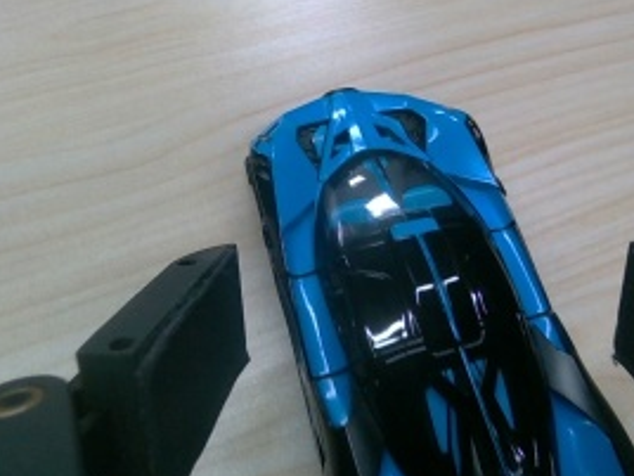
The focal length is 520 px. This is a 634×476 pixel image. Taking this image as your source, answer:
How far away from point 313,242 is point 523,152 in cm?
9.3

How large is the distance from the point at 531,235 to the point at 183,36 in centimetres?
14.3

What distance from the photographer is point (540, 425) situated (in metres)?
0.10

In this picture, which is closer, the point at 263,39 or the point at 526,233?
the point at 526,233

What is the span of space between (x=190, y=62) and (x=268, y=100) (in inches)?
1.27

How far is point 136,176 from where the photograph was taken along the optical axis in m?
0.17

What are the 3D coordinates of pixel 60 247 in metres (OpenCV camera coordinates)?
(-0.072, 0.003, 0.156)

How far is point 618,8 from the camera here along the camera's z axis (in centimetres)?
20.9

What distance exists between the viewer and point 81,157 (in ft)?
0.56

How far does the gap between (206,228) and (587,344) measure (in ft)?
0.39

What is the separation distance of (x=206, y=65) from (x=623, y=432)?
17.1 cm

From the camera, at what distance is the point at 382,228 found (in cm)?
12.1

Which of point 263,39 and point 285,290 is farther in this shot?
point 263,39

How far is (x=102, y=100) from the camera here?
0.595 ft

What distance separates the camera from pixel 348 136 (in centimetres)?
13.3

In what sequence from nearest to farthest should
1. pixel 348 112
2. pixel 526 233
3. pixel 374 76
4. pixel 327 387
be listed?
pixel 327 387 < pixel 348 112 < pixel 526 233 < pixel 374 76

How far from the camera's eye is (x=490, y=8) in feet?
0.68

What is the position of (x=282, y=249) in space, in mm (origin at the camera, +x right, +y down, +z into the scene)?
(-8, 3, 127)

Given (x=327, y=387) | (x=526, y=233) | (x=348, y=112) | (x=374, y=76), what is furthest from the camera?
(x=374, y=76)

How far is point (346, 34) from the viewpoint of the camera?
0.649ft

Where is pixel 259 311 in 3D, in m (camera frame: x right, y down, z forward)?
(-0.016, 0.021, 0.147)

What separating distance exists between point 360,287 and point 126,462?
6.2 centimetres

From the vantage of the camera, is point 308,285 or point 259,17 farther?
point 259,17
